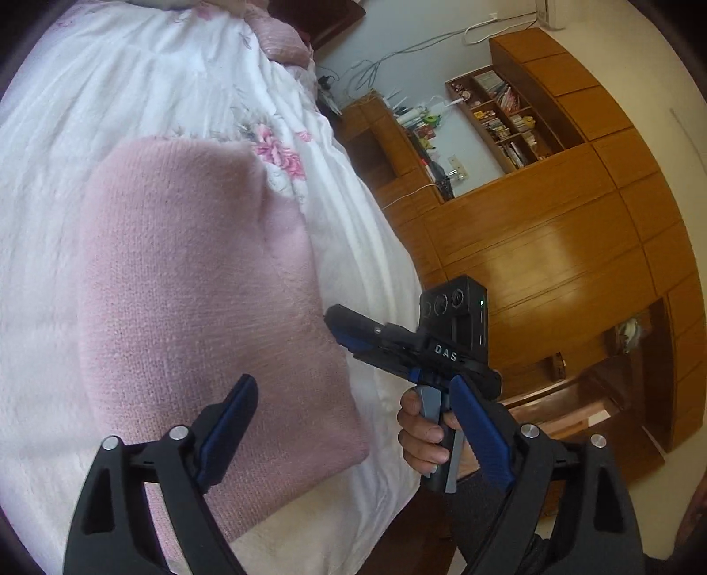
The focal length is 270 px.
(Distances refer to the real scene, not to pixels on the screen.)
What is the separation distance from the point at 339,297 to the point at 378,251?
0.714ft

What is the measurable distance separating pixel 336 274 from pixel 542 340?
151.4 cm

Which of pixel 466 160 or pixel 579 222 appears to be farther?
pixel 466 160

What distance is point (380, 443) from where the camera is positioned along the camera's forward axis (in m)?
0.34

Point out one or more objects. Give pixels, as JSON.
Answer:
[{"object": "folded pink sweater", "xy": [195, 300]}]

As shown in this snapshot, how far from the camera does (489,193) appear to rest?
1.44m

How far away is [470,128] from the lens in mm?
1957

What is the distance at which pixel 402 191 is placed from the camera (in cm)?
171.7

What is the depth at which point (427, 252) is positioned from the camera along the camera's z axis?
1.66 meters

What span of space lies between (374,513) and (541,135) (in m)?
2.59

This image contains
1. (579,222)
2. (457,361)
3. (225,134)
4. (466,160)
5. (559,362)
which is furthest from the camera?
(466,160)

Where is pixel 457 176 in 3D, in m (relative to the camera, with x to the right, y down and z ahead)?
(0.877, -1.034, 1.998)

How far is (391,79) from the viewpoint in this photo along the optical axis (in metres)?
1.68

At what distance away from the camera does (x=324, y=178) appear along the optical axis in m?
0.50

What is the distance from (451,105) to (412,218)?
1.33 metres

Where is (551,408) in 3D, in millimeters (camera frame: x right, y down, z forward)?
(2619, 1443, 2667)

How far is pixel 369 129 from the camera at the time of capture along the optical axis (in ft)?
5.92

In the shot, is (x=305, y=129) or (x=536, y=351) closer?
(x=305, y=129)
